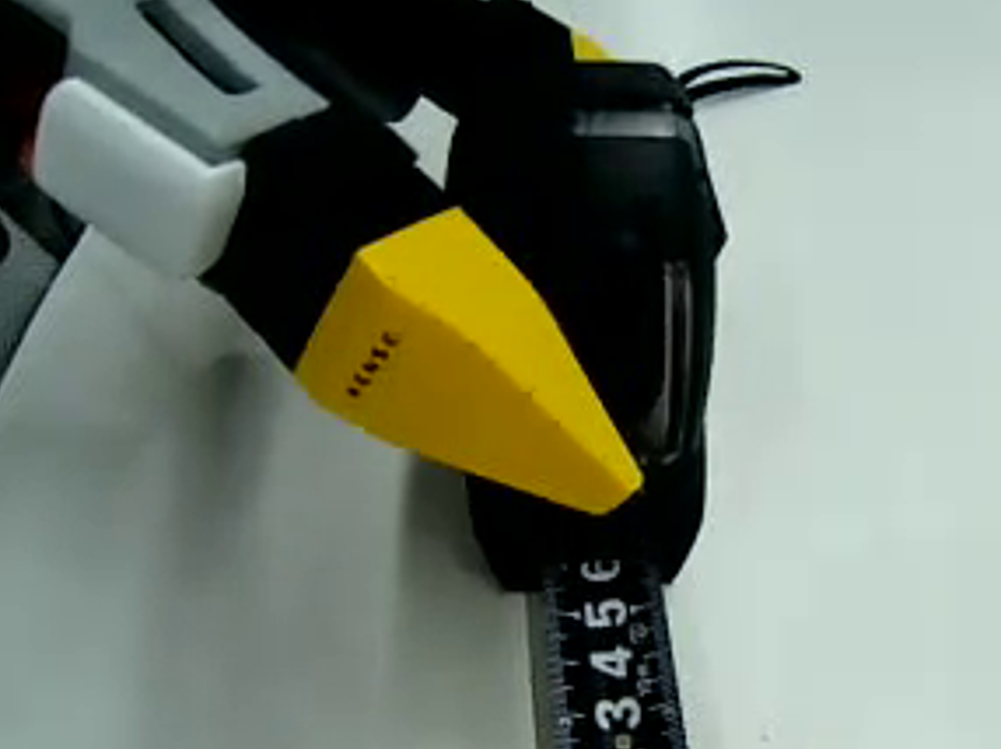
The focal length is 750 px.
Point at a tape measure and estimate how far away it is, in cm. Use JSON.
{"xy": [607, 691], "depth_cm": 12.4}
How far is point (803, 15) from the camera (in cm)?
33.3
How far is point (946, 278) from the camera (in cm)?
20.7
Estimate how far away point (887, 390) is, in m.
0.181
